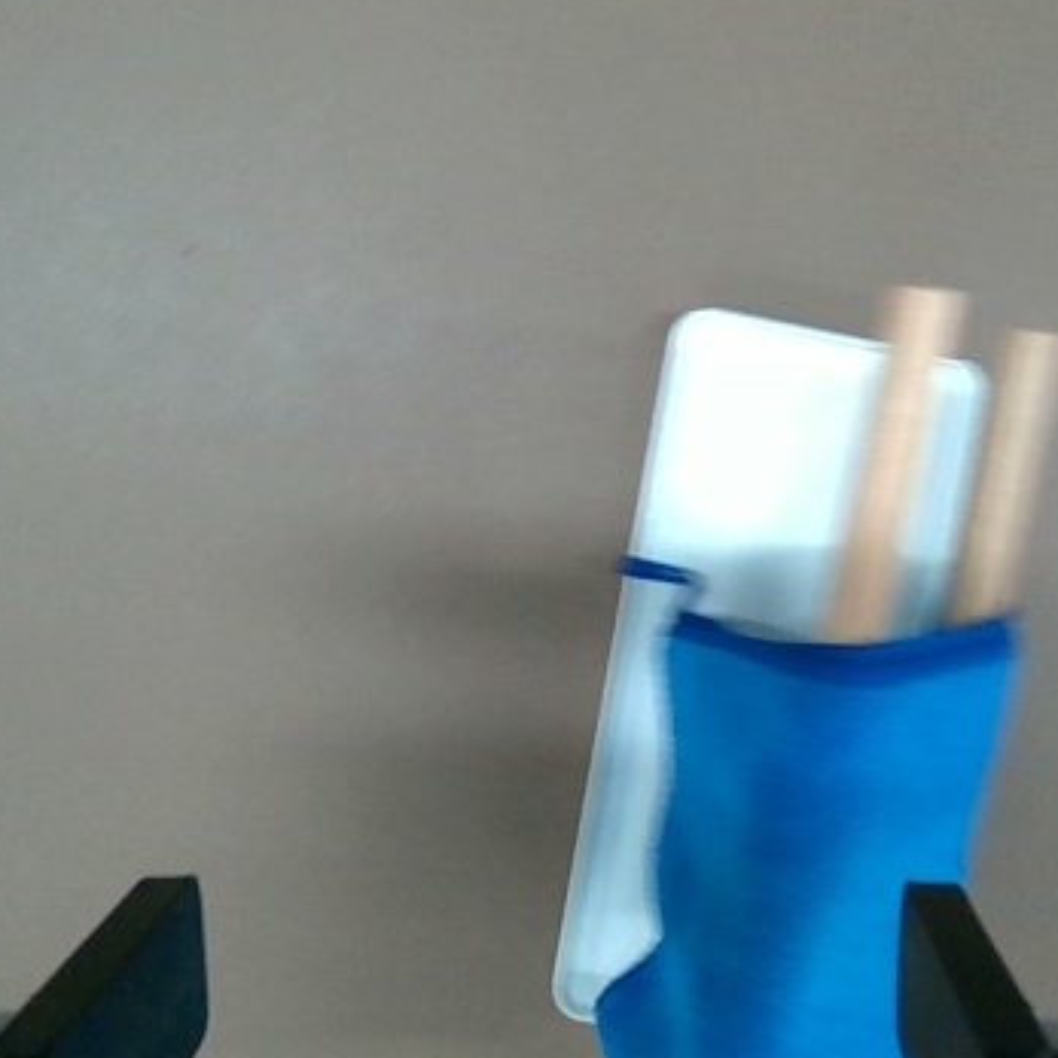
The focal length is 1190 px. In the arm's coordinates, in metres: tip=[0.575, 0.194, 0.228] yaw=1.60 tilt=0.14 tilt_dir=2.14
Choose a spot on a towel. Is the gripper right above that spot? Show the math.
Towel: at (815, 922)
Where the gripper would land: (515, 682)
Gap right in the picture ≈ 0.068 m
Gap up in the picture ≈ -0.040 m
Picture right, in the arm's axes = (cos(yaw), sin(yaw)) = (cos(1.60), sin(1.60)) = (-0.029, 1.000)
Picture up, in the arm's axes = (-sin(yaw), cos(yaw)) = (-1.000, -0.029)
Move = gap right * picture right + gap up * picture up = 0.068 * (-0.029, 1.000) + (-0.040) * (-1.000, -0.029) = (0.038, 0.069) m
Target = tip + move = (0.575, 0.194) + (0.038, 0.069) = (0.613, 0.263) m
Distance to move = sqrt(0.038^2 + 0.069^2) = 0.079 m
Lined up (within 0.02 m)? 0.079 >= 0.02, so no
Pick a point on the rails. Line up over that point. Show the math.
Rails: at (897, 464)
Where the gripper would land: (515, 682)
Gap right in the picture ≈ 0.085 m
Gap up in the picture ≈ 0.069 m
Picture right, in the arm's axes = (cos(yaw), sin(yaw)) = (cos(1.60), sin(1.60)) = (-0.029, 1.000)
Picture up, in the arm's axes = (-sin(yaw), cos(yaw)) = (-1.000, -0.029)
Move = gap right * picture right + gap up * picture up = 0.085 * (-0.029, 1.000) + 0.069 * (-1.000, -0.029) = (-0.071, 0.083) m
Target = tip + move = (0.575, 0.194) + (-0.071, 0.083) = (0.504, 0.277) m
Distance to move = sqrt((-0.071)^2 + 0.083^2) = 0.109 m
Lined up before the move (within 0.02 m)? 0.109 >= 0.02, so no
